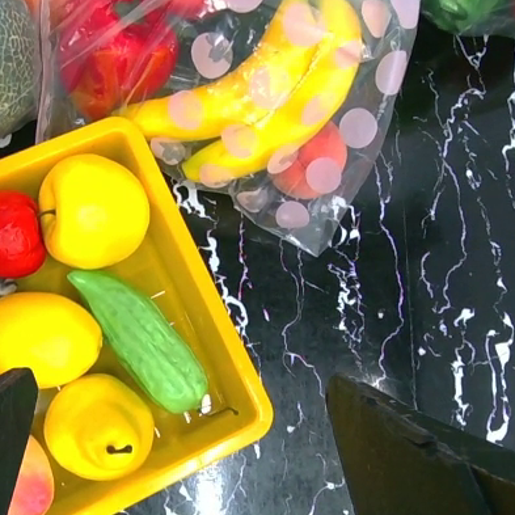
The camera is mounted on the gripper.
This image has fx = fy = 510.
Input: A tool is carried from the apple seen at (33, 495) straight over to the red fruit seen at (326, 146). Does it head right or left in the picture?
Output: Right
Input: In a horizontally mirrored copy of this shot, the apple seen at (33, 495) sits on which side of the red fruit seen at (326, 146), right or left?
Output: Right
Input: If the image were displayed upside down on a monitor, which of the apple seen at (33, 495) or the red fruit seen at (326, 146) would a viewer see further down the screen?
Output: The red fruit
